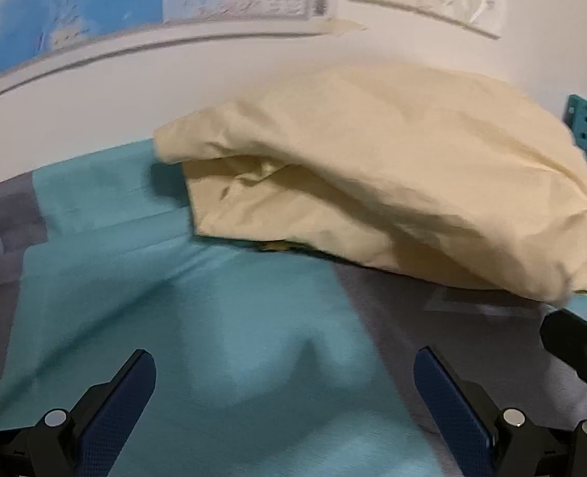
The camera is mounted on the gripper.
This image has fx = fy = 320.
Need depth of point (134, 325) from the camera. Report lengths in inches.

Roughly 7.8 in.

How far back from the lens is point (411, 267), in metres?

Its depth is about 0.236 m.

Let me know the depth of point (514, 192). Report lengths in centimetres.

It's about 21.4 cm away.

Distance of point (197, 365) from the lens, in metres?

0.181 m or so.

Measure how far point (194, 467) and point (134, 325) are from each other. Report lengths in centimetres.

10.7 cm

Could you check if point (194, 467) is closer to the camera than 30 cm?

yes

